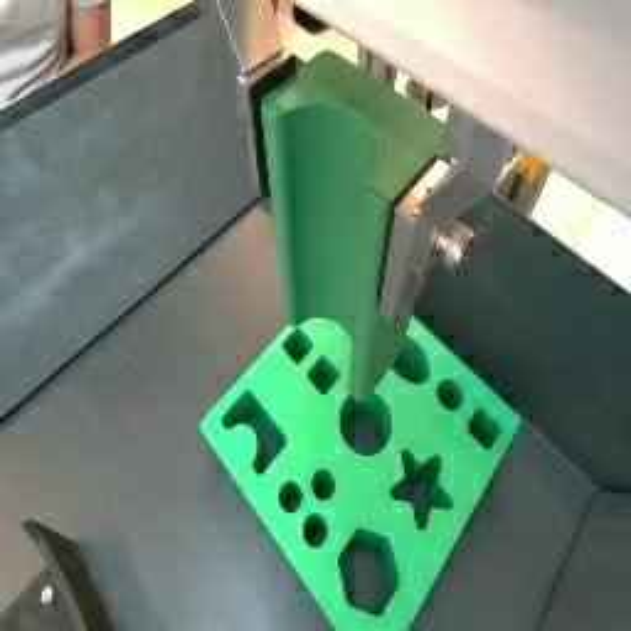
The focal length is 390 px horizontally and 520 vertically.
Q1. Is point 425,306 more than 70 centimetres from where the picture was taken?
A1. no

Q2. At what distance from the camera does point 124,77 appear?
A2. around 46.5 centimetres

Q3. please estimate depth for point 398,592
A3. around 31.8 centimetres

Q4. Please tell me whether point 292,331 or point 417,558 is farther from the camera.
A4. point 292,331

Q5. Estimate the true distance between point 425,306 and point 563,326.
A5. around 15.4 centimetres

